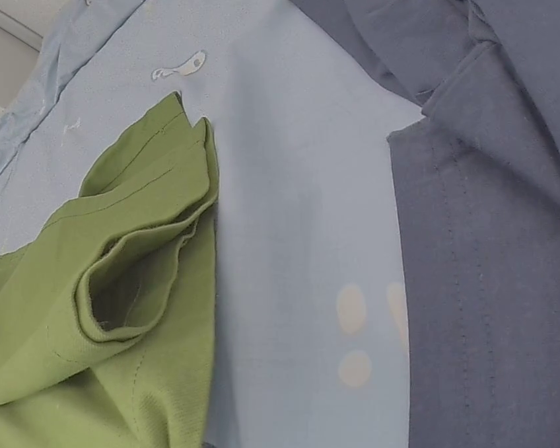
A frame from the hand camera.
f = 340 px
Prompt: is the camera less than 6 cm away from the point at (322, 367)
Return a boolean.
Response: False

Prompt: Which is closer to where the photo was taken from, the point at (13, 1) or the point at (130, 316)?
Response: The point at (130, 316)

Prompt: Determine whether the point at (417, 10) is positioned at a distance of less than 9.7 cm from the camera. Return a boolean.
Response: False

Prompt: What distance separates the point at (172, 275) from the camera?
Response: 12.9 cm

Prompt: Which one is deeper in the image, the point at (190, 55) or the point at (473, 381)?
Response: The point at (190, 55)

Prompt: Calculate the distance from the point at (130, 316) to the point at (13, 1).
Response: 184.0 cm

